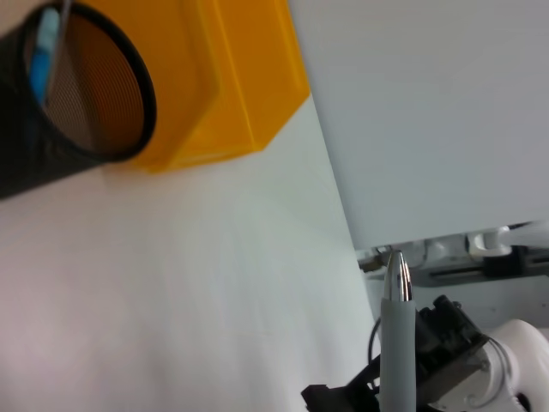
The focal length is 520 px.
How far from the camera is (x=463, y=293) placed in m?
1.96

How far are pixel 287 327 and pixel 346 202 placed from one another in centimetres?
27.5

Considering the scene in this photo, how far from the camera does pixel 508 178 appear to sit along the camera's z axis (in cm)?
68.3

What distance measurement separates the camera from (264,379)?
20.24 inches

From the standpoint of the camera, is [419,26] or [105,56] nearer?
[105,56]

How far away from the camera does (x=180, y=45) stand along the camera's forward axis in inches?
13.35

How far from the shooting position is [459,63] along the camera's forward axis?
68.1 cm

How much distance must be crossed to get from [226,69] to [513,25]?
39.3 centimetres

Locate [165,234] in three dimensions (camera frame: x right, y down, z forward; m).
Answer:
(-0.085, 0.022, 0.434)

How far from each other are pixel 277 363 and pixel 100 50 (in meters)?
0.36

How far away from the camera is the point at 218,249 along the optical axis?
0.49 metres

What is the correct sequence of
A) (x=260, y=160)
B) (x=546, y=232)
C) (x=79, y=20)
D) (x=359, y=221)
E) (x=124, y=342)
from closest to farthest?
(x=79, y=20)
(x=124, y=342)
(x=260, y=160)
(x=359, y=221)
(x=546, y=232)

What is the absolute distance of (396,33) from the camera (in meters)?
0.71

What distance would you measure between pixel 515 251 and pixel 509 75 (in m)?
1.36

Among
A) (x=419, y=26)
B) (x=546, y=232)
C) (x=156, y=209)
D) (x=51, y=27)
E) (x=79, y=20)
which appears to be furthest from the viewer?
(x=546, y=232)

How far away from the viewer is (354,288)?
2.458 ft

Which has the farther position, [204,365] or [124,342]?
[204,365]

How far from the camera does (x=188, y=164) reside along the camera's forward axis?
413 millimetres

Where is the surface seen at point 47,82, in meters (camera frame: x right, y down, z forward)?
(-0.098, -0.056, 0.235)

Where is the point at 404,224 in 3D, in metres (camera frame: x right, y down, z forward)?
(0.197, 0.024, 0.760)

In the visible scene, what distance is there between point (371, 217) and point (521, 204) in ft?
0.65

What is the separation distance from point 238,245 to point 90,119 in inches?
9.53

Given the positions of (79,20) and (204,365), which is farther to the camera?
(204,365)
